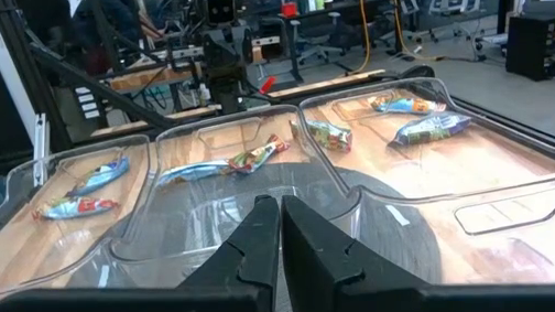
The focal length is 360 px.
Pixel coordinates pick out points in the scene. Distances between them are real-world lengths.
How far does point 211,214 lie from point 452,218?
0.863ft

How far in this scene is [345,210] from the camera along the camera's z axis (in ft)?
1.270

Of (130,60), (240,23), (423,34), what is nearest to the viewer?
(240,23)

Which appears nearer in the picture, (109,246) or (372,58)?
(109,246)

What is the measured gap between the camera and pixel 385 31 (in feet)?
17.473

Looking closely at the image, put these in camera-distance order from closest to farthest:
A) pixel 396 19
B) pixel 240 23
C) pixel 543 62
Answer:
pixel 240 23, pixel 543 62, pixel 396 19

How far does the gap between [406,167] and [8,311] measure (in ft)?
1.578

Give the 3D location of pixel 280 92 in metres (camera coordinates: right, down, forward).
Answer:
(0.005, -0.147, 0.832)

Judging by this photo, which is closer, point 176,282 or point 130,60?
point 176,282

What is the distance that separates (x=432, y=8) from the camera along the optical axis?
5.239 m

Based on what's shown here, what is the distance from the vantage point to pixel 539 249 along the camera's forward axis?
31.2 centimetres

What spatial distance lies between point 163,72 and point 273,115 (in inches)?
44.01

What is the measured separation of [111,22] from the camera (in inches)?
98.07

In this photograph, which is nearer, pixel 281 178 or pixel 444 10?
pixel 281 178

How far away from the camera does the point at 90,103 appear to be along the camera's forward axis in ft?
5.862

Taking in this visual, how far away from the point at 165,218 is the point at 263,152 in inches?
7.84

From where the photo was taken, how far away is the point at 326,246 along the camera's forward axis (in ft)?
0.242

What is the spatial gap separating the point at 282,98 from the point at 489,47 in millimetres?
4480

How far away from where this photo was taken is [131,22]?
2570mm

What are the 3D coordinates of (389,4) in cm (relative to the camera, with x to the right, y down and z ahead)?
(149.1, -202.6, 491.1)

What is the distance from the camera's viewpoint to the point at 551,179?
0.398 meters

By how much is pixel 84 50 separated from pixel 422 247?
2076 millimetres

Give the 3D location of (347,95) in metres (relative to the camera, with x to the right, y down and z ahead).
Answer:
(0.146, -0.128, 0.772)
